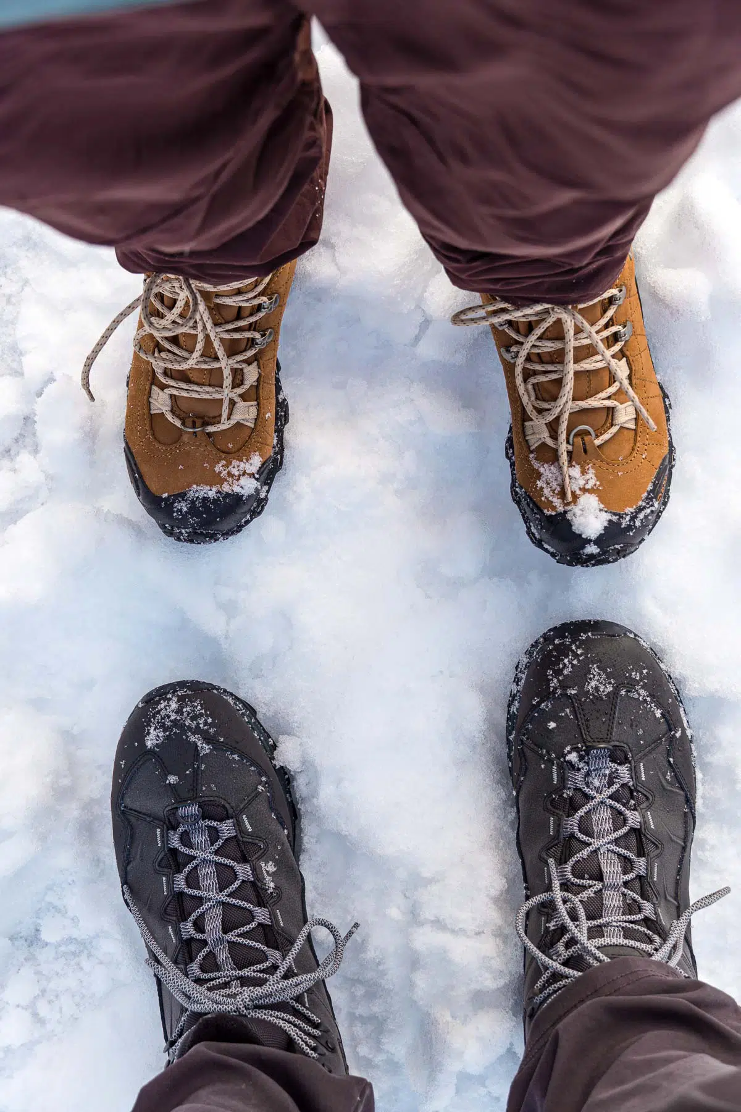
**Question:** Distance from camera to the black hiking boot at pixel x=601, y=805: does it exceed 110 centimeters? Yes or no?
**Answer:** no

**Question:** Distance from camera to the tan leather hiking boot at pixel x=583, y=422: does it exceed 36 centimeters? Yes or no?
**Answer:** yes

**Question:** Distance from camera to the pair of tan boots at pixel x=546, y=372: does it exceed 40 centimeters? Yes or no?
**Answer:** yes

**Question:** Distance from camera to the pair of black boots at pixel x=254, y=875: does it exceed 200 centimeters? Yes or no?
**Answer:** no

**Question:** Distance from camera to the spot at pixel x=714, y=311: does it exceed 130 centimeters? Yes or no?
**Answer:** no

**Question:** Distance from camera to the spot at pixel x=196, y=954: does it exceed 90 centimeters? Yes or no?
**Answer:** no

